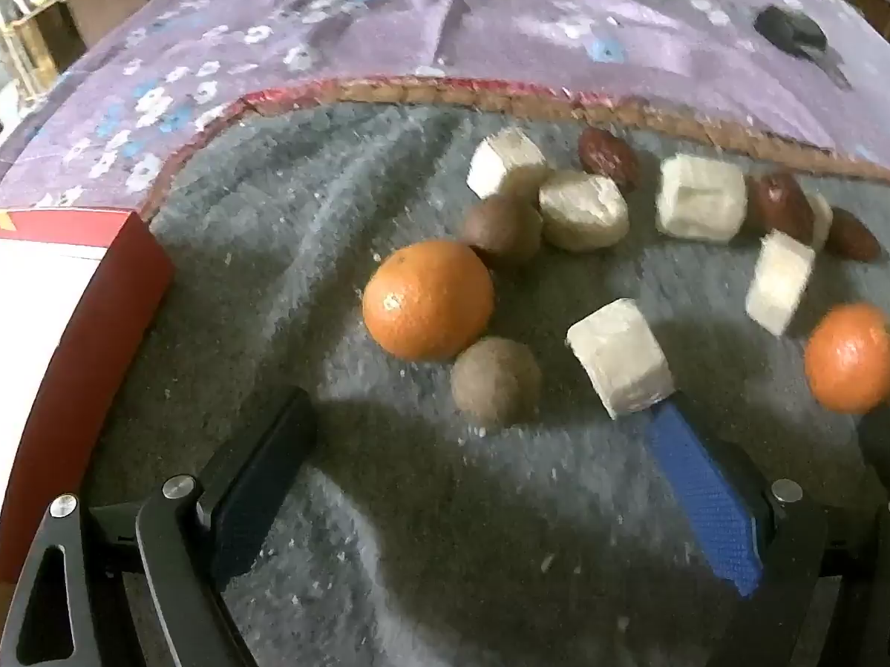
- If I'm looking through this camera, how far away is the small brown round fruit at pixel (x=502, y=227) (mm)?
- approx. 125 mm
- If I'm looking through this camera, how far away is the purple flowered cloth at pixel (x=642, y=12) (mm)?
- approx. 236 mm
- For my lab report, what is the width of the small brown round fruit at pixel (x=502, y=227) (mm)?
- approx. 23 mm
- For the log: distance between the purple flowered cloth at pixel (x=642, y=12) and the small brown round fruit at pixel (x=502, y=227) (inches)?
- approx. 8.2 in
